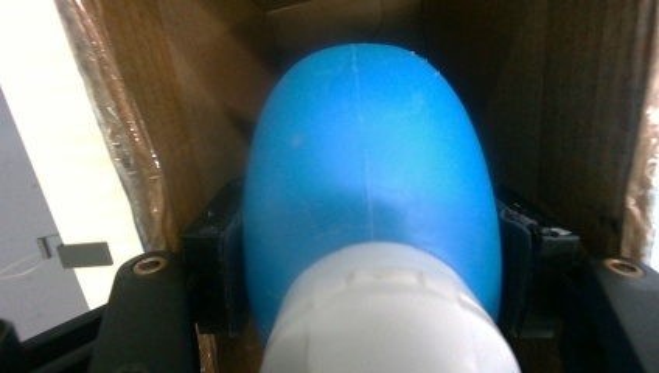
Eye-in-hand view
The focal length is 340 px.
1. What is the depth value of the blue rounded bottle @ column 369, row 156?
The picture puts the blue rounded bottle @ column 369, row 156 at a depth of 7.1 cm.
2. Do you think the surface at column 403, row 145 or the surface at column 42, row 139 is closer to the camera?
Looking at the surface at column 403, row 145 and the surface at column 42, row 139, the camera sits closer to the surface at column 403, row 145.
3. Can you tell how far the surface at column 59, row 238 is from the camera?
The surface at column 59, row 238 appears at a camera distance of 29.8 cm.
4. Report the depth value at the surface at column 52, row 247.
The depth of the surface at column 52, row 247 is 30.4 cm.
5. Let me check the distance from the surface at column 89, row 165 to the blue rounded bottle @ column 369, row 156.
Straight-line distance, the surface at column 89, row 165 to the blue rounded bottle @ column 369, row 156: 27.0 cm.
